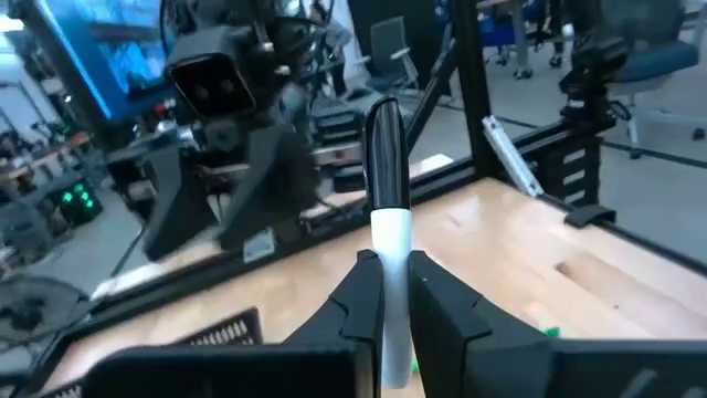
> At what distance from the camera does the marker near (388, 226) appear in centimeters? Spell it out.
Ten centimetres
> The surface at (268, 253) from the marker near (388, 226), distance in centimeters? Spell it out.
Forty-nine centimetres
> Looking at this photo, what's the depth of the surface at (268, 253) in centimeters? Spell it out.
Fifty-six centimetres
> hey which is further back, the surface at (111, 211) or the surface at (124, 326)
The surface at (111, 211)
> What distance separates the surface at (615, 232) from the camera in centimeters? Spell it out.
Forty-one centimetres
